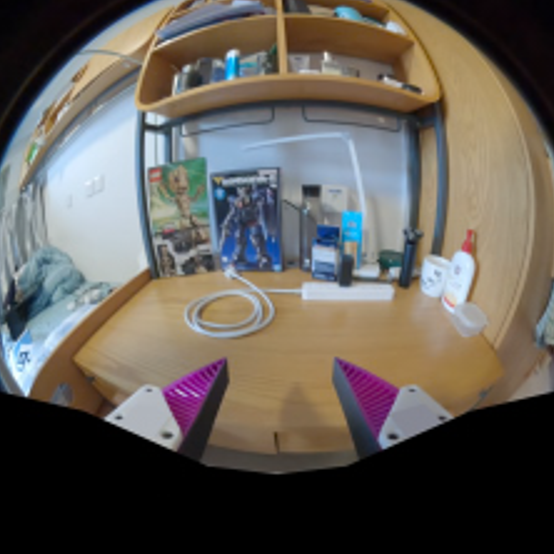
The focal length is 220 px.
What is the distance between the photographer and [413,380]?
26.2 cm

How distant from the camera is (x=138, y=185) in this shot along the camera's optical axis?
51.7 centimetres

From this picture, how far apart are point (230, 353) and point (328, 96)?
0.66 metres

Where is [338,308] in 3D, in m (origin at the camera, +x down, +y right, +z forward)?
(0.069, 0.135, 0.466)

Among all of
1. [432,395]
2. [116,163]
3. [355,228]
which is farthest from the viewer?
[116,163]

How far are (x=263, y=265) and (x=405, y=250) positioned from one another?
1.331ft

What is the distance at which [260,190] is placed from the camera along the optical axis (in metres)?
0.54

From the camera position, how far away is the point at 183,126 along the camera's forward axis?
621 millimetres

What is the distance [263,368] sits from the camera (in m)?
0.32

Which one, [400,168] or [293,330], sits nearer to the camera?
[293,330]

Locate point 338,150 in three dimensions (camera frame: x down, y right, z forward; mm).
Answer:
(-425, 206, 628)

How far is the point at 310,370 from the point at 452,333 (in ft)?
1.07

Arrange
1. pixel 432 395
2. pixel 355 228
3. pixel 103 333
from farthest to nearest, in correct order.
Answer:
1. pixel 355 228
2. pixel 103 333
3. pixel 432 395

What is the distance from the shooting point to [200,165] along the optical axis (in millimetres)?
560

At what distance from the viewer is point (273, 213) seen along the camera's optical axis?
569mm

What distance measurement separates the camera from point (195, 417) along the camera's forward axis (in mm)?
78

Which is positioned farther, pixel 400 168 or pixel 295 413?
pixel 400 168

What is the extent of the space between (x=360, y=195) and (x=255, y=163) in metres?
0.37

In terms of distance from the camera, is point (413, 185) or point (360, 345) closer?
point (360, 345)

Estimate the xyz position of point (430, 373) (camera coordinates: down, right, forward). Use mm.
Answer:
(159, 254, 266)

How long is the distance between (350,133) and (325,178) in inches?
7.70

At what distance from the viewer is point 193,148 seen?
0.67 m

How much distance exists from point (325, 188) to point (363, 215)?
0.18 metres
